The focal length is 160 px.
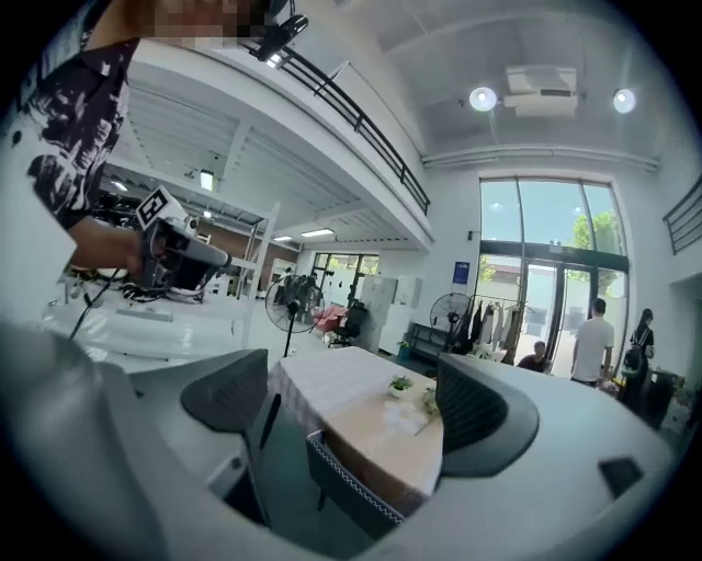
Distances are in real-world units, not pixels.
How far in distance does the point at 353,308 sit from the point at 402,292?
1276 millimetres

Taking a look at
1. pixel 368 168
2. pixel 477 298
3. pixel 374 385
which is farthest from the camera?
pixel 477 298

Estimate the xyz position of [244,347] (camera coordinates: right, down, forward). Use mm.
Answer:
(-890, 633, 1186)

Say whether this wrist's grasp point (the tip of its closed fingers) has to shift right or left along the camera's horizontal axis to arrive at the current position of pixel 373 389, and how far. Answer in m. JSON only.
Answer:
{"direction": "right", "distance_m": 0.118}

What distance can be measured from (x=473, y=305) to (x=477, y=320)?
402 millimetres

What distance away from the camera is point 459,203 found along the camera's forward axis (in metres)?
3.282

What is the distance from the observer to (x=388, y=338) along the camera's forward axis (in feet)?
10.732

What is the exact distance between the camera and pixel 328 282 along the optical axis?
6.075m

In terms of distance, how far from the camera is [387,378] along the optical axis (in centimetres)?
77.4

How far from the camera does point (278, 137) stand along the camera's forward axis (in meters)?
1.287

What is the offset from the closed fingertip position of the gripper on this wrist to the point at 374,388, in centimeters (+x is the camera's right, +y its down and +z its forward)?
(12.4, 47.6, 55.3)

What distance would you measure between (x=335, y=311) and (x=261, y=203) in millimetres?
3319

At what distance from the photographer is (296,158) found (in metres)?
1.887

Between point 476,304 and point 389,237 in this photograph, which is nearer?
point 476,304

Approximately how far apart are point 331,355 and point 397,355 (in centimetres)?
264.4

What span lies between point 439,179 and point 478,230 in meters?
1.772

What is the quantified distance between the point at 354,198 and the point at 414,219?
1122mm

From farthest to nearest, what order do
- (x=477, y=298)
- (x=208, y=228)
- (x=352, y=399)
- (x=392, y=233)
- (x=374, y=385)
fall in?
1. (x=208, y=228)
2. (x=392, y=233)
3. (x=477, y=298)
4. (x=374, y=385)
5. (x=352, y=399)

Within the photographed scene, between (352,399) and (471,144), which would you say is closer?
(352,399)

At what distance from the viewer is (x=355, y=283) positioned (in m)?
5.299

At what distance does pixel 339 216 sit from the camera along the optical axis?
3.081 metres

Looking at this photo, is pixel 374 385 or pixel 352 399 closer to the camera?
pixel 352 399

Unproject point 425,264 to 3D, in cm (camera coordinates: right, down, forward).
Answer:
(175.2, -20.4, 358.6)

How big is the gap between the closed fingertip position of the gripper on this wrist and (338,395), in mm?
632

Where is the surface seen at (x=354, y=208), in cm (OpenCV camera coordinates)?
(9.9, -111.2, 270.7)

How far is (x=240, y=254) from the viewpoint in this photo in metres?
5.727

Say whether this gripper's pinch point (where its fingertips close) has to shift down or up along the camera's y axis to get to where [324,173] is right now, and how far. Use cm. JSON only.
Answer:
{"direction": "up", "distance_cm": 151.3}
